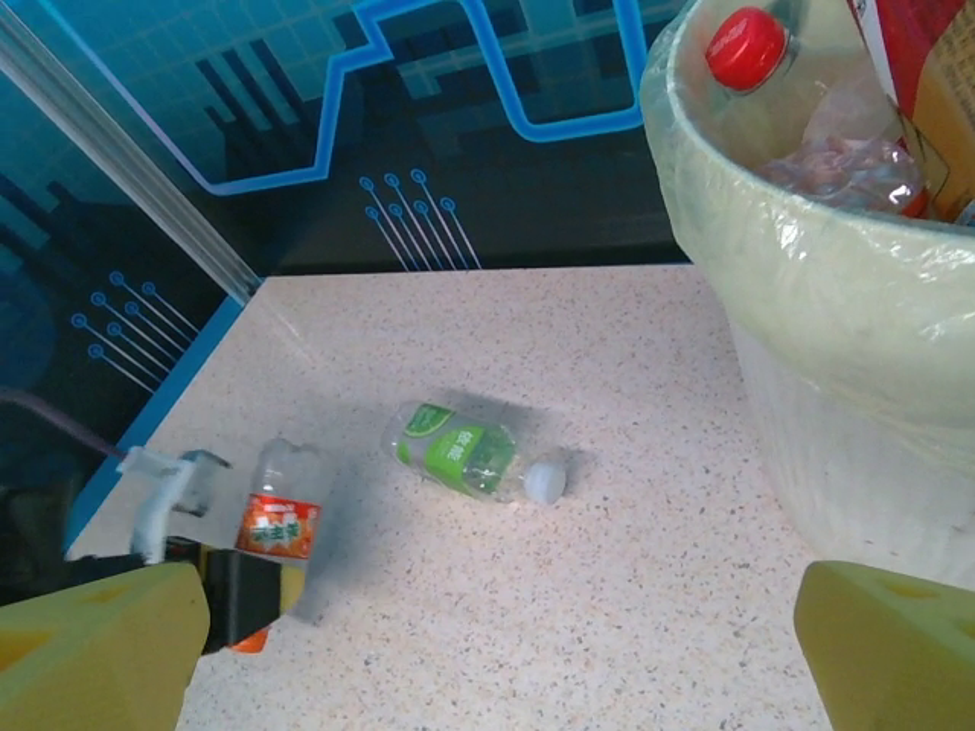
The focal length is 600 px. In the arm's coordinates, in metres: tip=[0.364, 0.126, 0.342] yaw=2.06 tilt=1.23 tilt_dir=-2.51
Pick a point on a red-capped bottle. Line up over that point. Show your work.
Red-capped bottle: pixel (750, 51)
Going straight down, the gripper lands: below the image
Gap right in the image ≈ 0.099 m
Gap up in the image ≈ 0.227 m
Image right, in the arm's axes = (cos(yaw), sin(yaw)) = (cos(2.06), sin(2.06)) = (-0.470, 0.883)
Image up, in the arm's axes = (-sin(yaw), cos(yaw)) = (-0.883, -0.470)
Move = gap right × image right + gap up × image up = 0.099 × (-0.470, 0.883) + 0.227 × (-0.883, -0.470) = (-0.247, -0.019) m
Goal = tip + move = (0.364, 0.126) + (-0.247, -0.019) = (0.117, 0.107) m
Distance to move = √((-0.247)² + (-0.019)²) = 0.248 m
Lined up before the move (within 0.02 m)? 0.248 ≥ 0.02, so no
